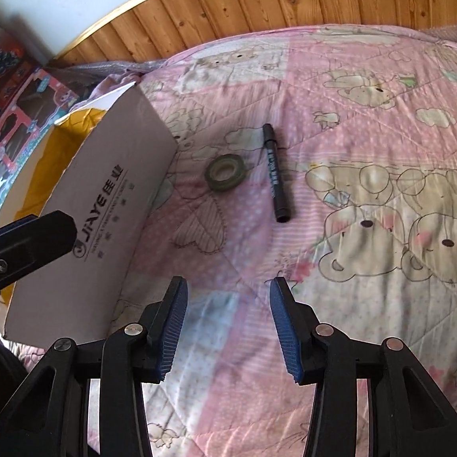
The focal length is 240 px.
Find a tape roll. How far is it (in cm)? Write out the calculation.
Location: (225, 172)
Edge pixels: (206, 182), (243, 163)
Span in pixels = √((243 - 206)² + (182 - 163)²) = 42 px
True span ≈ 4.7 cm
Depth = focal length × true span / span in pixels = 240 × 4.7 / 42 = 26.9 cm
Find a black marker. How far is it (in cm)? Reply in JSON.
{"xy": [280, 205], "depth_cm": 22.4}
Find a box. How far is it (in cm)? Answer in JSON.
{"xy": [109, 185], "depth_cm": 23.1}
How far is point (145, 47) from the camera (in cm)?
55.4
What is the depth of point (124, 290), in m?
0.249
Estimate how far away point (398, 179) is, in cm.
19.8
